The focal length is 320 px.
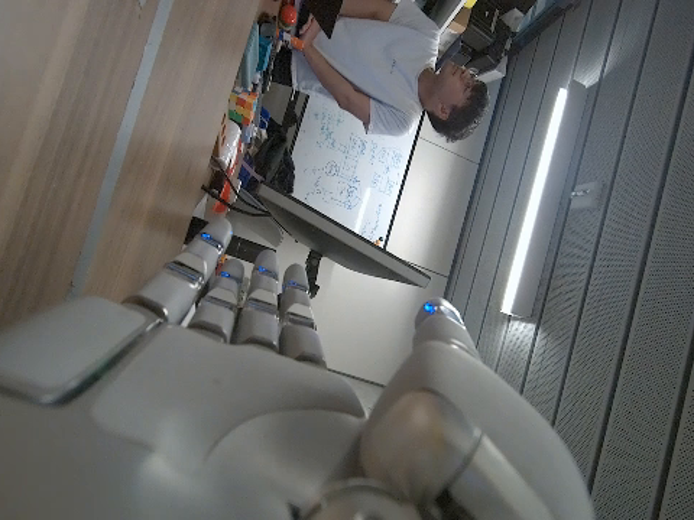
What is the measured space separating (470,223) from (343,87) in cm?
155.9

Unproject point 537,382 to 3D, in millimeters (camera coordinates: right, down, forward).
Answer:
(921, 556, 1637)

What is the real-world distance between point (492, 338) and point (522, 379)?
0.299m

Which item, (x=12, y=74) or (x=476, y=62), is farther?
(x=476, y=62)

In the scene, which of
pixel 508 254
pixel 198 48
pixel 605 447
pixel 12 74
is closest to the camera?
pixel 12 74

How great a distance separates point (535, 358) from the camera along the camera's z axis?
1683mm

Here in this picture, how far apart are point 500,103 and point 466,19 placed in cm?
72.9

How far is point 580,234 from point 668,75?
68.7cm

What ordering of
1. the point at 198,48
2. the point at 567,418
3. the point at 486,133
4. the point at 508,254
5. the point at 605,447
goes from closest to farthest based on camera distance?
the point at 198,48 → the point at 605,447 → the point at 567,418 → the point at 508,254 → the point at 486,133

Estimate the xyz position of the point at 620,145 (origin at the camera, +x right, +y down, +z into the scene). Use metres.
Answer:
(1.275, -0.495, 1.627)

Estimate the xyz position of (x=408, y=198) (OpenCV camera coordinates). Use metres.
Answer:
(0.445, -0.419, 2.437)

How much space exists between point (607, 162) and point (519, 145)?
0.670 meters

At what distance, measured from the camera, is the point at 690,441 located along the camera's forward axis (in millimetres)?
1103

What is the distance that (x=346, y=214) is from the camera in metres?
2.098

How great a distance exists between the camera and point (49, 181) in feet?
0.532

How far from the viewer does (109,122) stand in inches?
7.87

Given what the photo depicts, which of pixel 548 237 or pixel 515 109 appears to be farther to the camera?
pixel 515 109

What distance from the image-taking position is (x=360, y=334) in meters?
2.403

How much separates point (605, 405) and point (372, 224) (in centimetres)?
139.6

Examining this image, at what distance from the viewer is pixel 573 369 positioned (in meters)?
1.502

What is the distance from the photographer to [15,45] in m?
0.123

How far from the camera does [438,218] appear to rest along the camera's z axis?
2511mm

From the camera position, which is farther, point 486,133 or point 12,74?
point 486,133
